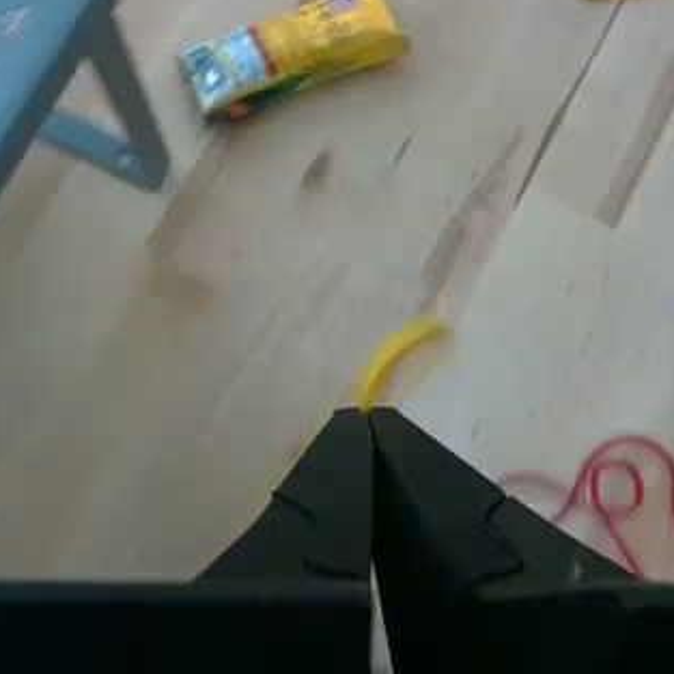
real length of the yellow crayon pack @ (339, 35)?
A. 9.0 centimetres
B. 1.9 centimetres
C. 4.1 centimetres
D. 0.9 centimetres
A. 9.0 centimetres
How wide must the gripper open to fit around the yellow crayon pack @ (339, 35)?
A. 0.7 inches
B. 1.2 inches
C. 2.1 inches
B. 1.2 inches
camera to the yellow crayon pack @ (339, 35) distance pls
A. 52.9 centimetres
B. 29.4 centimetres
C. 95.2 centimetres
B. 29.4 centimetres
